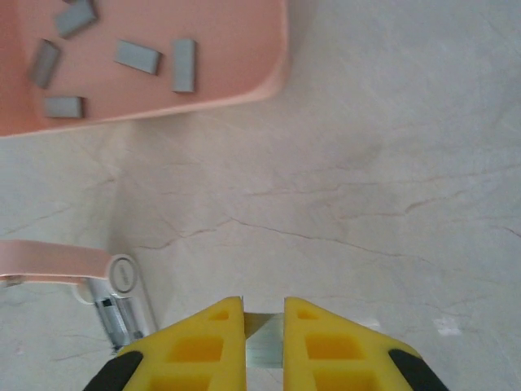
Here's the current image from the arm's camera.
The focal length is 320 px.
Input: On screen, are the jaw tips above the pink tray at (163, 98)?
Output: No.
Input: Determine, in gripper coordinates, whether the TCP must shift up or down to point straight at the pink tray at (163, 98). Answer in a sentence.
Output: For pointing at the pink tray at (163, 98), the required vertical shift in the end effector's frame is up.
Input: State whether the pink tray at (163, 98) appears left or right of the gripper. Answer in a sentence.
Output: Aligning the TCP with the pink tray at (163, 98) requires a shift to the left.
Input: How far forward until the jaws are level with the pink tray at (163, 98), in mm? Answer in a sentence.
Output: Counting only the direction the gripper points, the pink tray at (163, 98) is ahead of the jaw tips by 118 mm.
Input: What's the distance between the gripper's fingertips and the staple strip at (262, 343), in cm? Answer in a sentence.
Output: The Euclidean distance from the gripper fingertips to the staple strip at (262, 343) is 0.8 cm.
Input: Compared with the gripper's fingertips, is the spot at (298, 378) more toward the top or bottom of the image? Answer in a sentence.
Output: The spot at (298, 378) is closer to the bottom edge than the gripper's fingertips.
